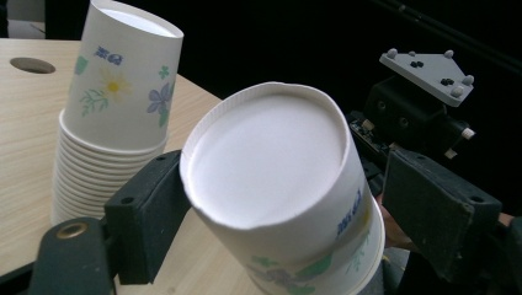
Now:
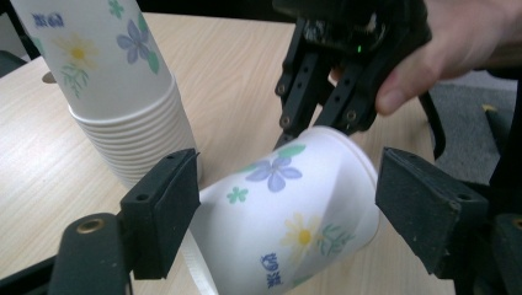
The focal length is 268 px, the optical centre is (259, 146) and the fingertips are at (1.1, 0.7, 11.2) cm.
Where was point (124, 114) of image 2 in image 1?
[109, 147]
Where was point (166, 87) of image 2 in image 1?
[159, 142]
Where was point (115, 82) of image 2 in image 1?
[125, 120]
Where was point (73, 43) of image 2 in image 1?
[115, 79]
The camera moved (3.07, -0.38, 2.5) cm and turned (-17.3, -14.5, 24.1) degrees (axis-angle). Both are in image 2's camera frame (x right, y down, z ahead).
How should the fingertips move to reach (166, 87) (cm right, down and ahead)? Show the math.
Match in image 1: (159, 142)
Lens distortion: small
Corrected for the turn = (159, 142) rotated by (17.3, 14.5, -24.1) degrees = (218, 90)
Disparity in x = 218 − 166 = 52 px
Pixels from centre = 218 − 259 = -41 px
Depth = (focal length × move right − pixels from centre × move ahead) ÷ disparity = (268 × 3.07 − (-41) × 2.5) ÷ 52 = (822.76 − (-102.5)) ÷ 52 = 925.26 ÷ 52 = 17.8 cm
Right of the camera = (x − centre x) × depth ÷ focal length = (166 − 259) × 17.8 ÷ 268 = -6.2 cm
Down from the camera = (y − centre y) × depth ÷ focal length = (87 − 146) × 17.8 ÷ 268 = -3.9 cm
Offset = (right, down, depth) − fingertips = (-6.2, -3.9, 17.8) − (1.1, 0.7, 11.2) = (-7.3, -4.6, 6.6) cm
Would the fingertips close on that exact spot? no
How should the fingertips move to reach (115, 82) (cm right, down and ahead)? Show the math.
Match in image 1: (125, 120)
Lens distortion: small
Corrected for the turn = (125, 120) rotated by (17.3, 14.5, -24.1) degrees = (181, 85)
Disparity in x = 181 − 115 = 66 px
Pixels from centre = 181 − 259 = -78 px
Depth = (focal length × move right − pixels from centre × move ahead) ÷ disparity = (268 × 3.07 − (-78) × 2.5) ÷ 66 = (822.76 − (-195)) ÷ 66 = 1017.76 ÷ 66 = 15.4 cm
Right of the camera ≈ -8.4 cm
Down from the camera ≈ -3.8 cm
Offset = (right, down, depth) − fingertips = (-8.4, -3.8, 15.4) − (1.1, 0.7, 11.2) = (-9.5, -4.5, 4.2) cm
Would the fingertips close on that exact spot? no
